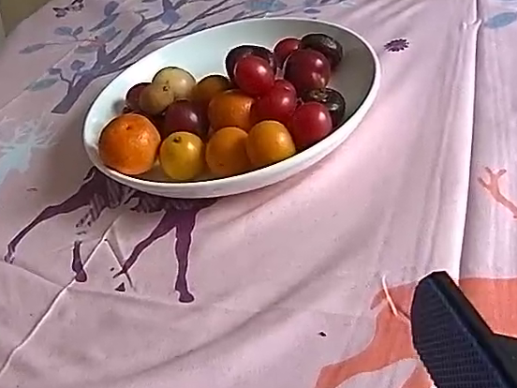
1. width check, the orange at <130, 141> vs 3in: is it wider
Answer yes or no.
no
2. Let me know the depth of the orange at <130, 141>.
42.8cm
